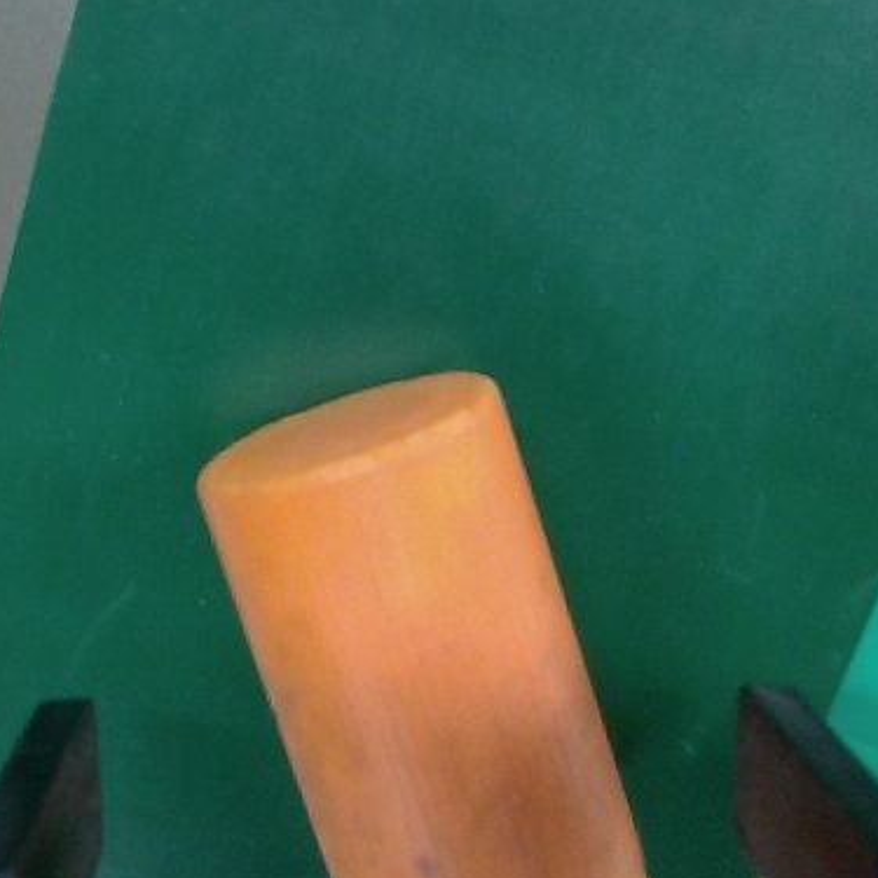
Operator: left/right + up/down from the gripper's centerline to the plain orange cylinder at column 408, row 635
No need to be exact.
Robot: 0.00 m left and 0.02 m up
